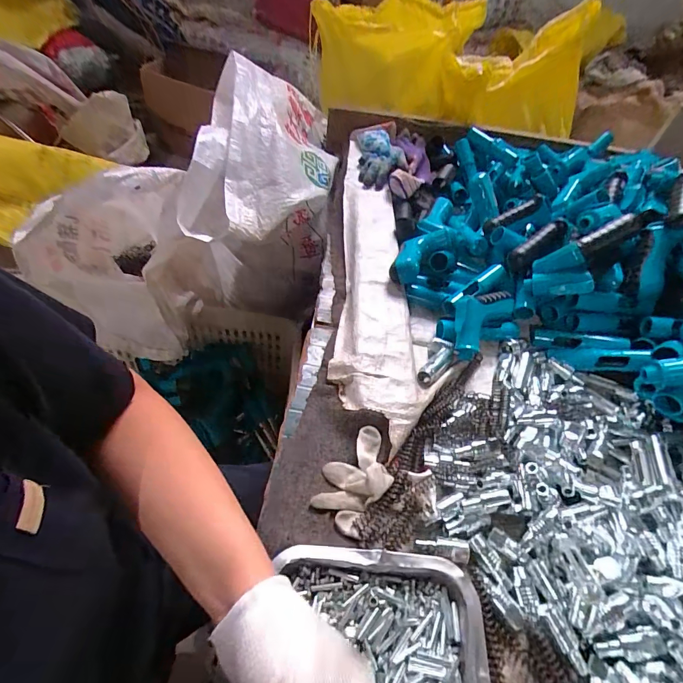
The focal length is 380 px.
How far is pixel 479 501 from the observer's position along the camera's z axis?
394 mm

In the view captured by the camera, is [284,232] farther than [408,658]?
Yes

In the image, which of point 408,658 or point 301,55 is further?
point 301,55

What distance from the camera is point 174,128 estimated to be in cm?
173.5

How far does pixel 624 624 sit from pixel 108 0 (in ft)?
9.191

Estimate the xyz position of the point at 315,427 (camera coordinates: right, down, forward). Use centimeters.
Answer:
(-3.1, 10.1, 45.4)

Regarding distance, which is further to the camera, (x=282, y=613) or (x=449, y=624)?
(x=449, y=624)

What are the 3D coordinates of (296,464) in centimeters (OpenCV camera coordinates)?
(-4.9, 13.6, 42.3)

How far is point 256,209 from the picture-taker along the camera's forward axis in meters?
0.640

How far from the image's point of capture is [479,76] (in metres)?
0.865

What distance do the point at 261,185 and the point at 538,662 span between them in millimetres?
699

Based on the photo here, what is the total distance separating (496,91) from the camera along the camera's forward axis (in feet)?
3.289

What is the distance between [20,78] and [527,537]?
7.079ft

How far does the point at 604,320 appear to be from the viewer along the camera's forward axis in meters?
0.559

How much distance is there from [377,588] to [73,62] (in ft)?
7.894

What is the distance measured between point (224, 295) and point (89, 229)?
1.101 feet

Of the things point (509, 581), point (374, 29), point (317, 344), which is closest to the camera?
point (509, 581)

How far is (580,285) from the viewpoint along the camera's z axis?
526 mm

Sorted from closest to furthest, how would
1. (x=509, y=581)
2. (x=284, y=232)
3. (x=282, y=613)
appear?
1. (x=282, y=613)
2. (x=509, y=581)
3. (x=284, y=232)

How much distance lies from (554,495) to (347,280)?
403 mm

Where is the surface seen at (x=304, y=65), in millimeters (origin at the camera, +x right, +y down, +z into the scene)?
(-188, -1392, 1942)

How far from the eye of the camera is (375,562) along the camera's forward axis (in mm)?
344

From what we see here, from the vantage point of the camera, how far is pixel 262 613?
234 millimetres
